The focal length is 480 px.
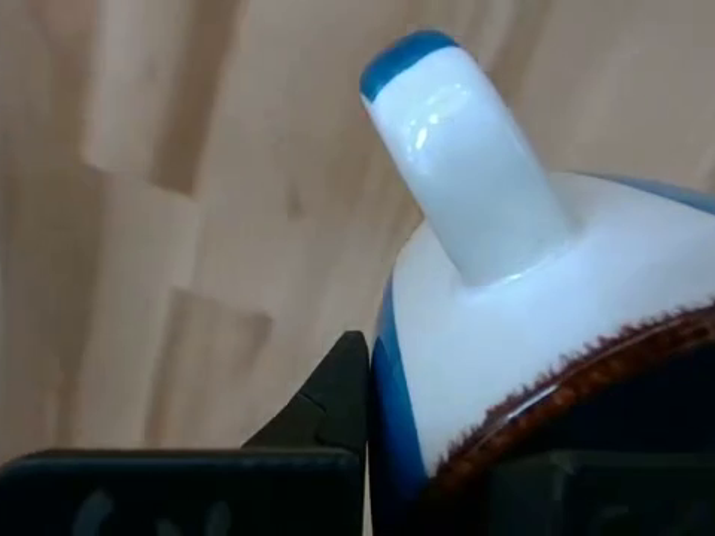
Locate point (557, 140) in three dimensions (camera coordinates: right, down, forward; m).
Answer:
(0.074, -0.047, 0.181)

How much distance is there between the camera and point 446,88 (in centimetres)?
6.1

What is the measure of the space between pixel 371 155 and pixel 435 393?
0.434 feet

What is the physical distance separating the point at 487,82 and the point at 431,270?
28 millimetres

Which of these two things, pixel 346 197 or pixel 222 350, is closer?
pixel 346 197

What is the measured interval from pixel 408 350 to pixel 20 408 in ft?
0.754

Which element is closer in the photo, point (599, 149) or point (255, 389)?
point (599, 149)

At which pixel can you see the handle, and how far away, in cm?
(455, 164), 6.1 cm

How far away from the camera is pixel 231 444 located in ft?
0.751

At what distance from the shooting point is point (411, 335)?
7.1cm

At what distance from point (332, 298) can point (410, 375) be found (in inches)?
5.34

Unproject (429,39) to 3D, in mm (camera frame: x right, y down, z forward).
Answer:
(9, -30, 64)

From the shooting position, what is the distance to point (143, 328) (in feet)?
0.672

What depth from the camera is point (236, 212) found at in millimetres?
187

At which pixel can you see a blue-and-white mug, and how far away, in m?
[574,298], 0.058 m

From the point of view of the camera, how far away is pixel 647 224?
62 millimetres

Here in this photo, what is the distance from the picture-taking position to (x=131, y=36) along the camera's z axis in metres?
0.163

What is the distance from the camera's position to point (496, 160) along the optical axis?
61mm

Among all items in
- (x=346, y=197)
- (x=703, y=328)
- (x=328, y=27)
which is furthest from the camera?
(x=346, y=197)
